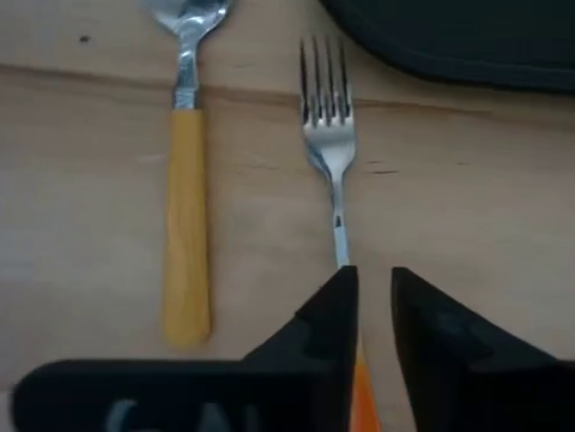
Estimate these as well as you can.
Looking through the camera, which side of the fork at [331, 132] does the spoon at [185, 180] not sit on, right or left? -> Right.
If a tape measure were stretched from the spoon at [185, 180] to the fork at [331, 132], which way would it unroll in the image, right or left? -> Right.
